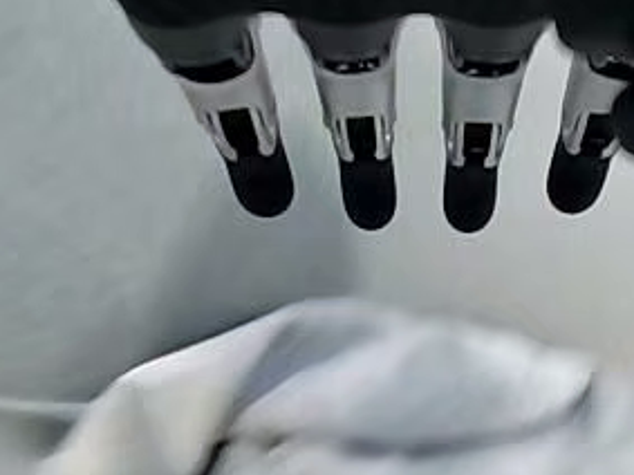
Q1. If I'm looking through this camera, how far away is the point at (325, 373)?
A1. about 0.264 metres

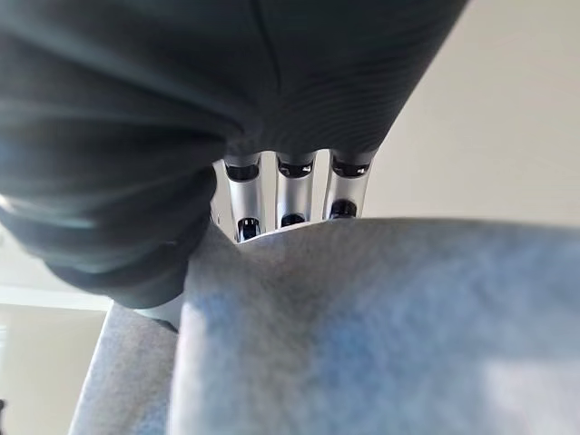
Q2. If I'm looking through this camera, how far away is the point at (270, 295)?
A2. about 0.099 metres

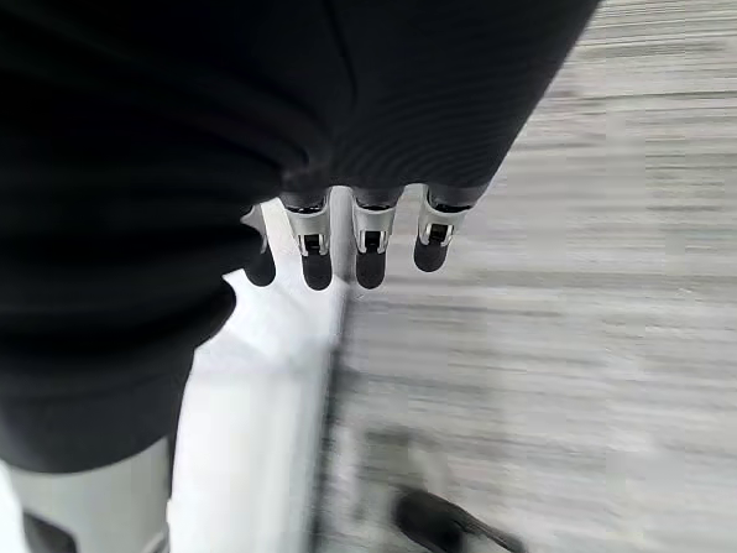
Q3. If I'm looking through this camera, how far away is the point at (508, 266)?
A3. about 0.678 metres

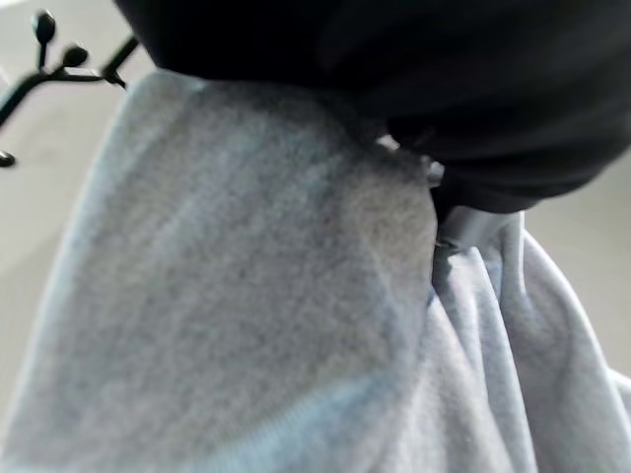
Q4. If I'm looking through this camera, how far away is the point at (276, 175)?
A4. about 0.076 metres

